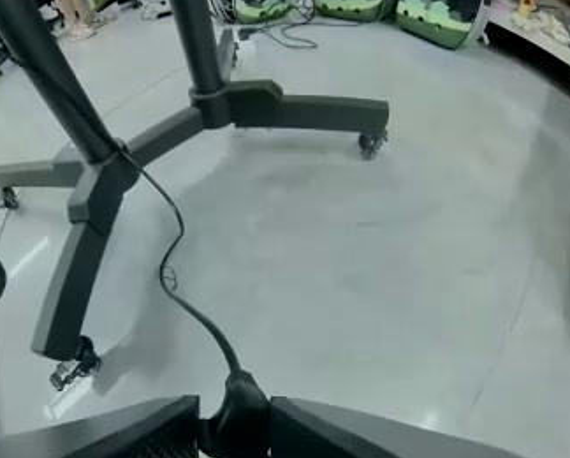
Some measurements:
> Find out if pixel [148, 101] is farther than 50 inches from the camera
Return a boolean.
False
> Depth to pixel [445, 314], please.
13.4 inches, roughly.
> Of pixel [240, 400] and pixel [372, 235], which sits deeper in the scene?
Pixel [372, 235] is the farther one.
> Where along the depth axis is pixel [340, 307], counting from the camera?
13.6 inches or so.
